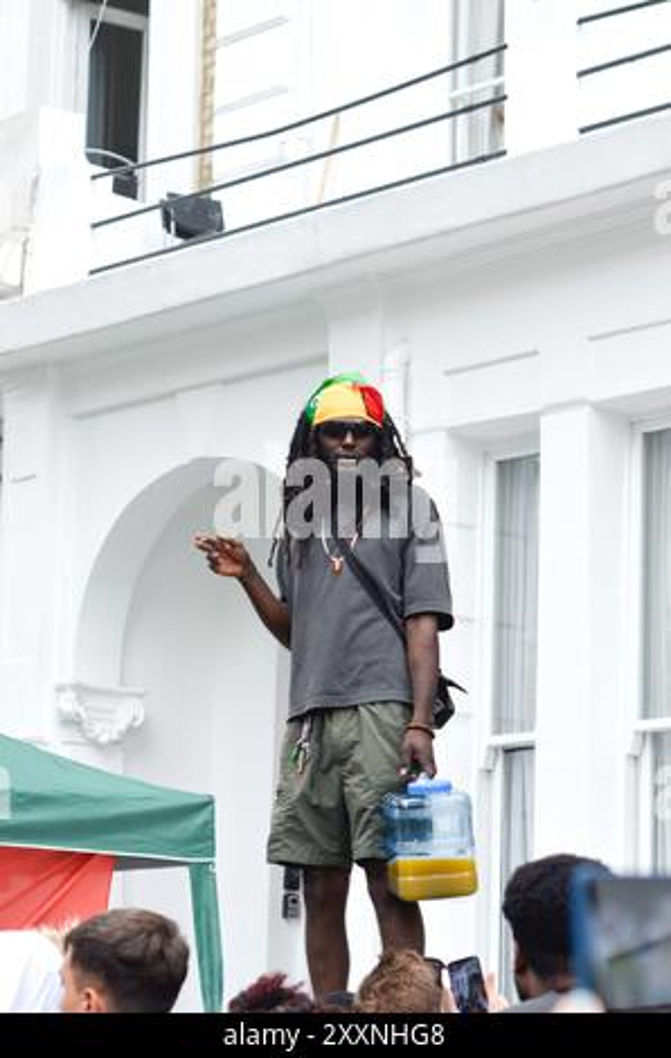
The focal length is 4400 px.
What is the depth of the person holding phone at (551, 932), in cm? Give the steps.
Edge pixels: (564, 854), (517, 1010)
Actual size across the view ≈ 30.1 cm
Apparent size = √((564 - 517)² + (1010 - 854)²) = 163 px
Distance = focal length × actual size / apparent size = 4400 × 30.1 / 163 = 812.5 cm
